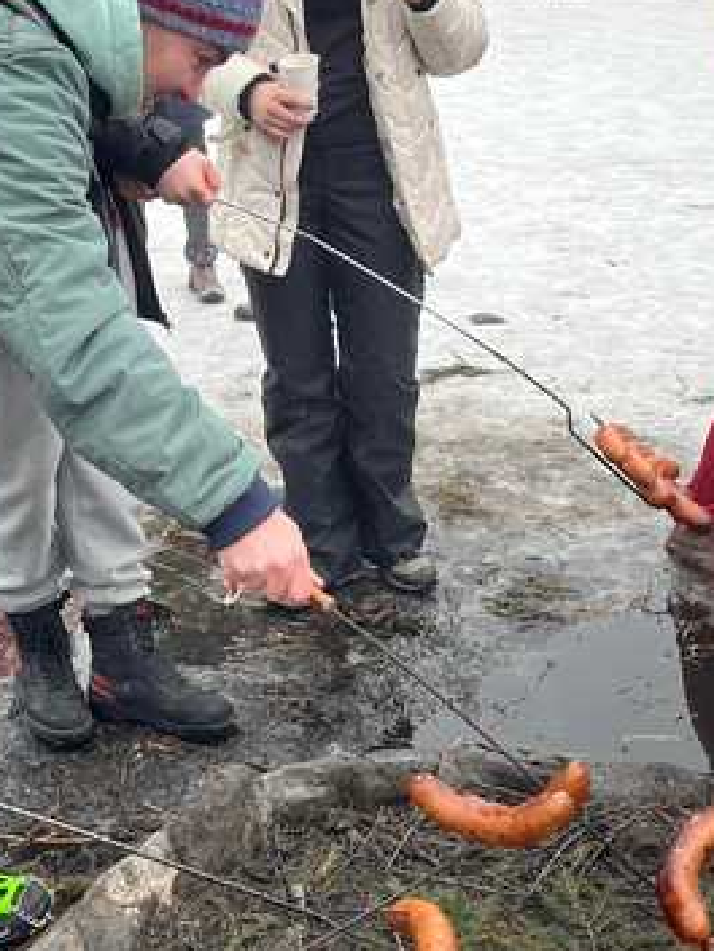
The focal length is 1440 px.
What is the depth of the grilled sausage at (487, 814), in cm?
219.5
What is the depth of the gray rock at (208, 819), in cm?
306.6
